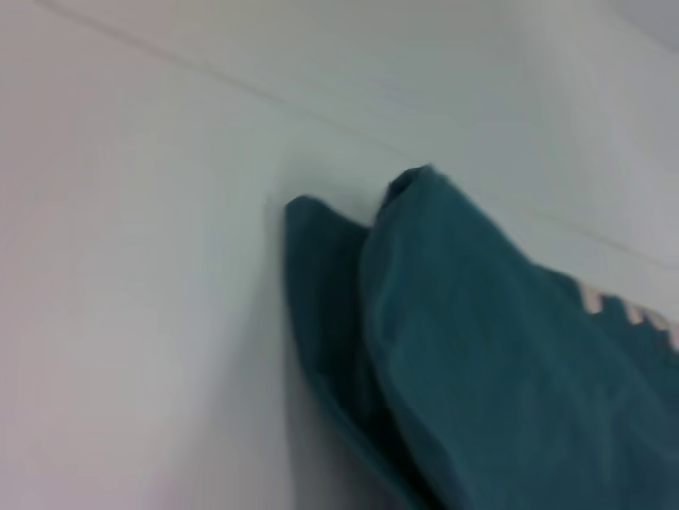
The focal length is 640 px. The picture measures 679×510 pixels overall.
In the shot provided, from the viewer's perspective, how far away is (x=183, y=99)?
1.086 feet

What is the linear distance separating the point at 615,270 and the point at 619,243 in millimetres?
38

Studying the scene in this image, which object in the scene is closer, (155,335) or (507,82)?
(155,335)

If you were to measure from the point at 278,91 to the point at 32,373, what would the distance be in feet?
0.740

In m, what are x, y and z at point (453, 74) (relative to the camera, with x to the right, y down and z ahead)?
(0.097, -0.147, 0.518)

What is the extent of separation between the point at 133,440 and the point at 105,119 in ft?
0.498

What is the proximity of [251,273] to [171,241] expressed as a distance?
0.037 meters

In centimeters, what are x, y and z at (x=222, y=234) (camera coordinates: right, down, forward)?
(-4.9, -1.1, 28.8)

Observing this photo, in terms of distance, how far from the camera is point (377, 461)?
251 millimetres

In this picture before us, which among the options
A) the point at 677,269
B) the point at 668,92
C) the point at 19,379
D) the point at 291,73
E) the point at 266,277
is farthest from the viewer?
the point at 668,92

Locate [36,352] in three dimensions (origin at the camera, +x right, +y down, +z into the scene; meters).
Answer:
(-0.097, 0.030, 0.215)

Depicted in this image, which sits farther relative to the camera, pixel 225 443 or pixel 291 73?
pixel 291 73

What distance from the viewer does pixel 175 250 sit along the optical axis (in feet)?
0.884

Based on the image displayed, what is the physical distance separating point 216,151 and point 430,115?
0.191 metres

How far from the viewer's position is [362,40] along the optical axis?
47.3cm

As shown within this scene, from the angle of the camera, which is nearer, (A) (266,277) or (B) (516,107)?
(A) (266,277)

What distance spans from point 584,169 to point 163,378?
425 mm

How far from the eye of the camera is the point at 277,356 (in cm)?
26.2

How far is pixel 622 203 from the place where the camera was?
536 mm

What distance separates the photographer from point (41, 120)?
0.275 m

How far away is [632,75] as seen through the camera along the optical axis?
789 mm

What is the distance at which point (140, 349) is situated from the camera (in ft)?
0.769

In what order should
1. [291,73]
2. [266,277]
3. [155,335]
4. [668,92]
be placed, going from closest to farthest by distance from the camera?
[155,335] → [266,277] → [291,73] → [668,92]
